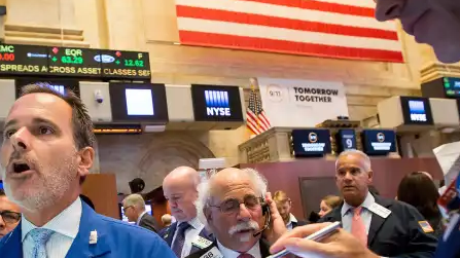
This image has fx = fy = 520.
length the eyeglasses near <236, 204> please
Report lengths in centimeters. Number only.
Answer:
14.9
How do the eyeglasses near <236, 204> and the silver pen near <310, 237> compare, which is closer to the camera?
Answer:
silver pen
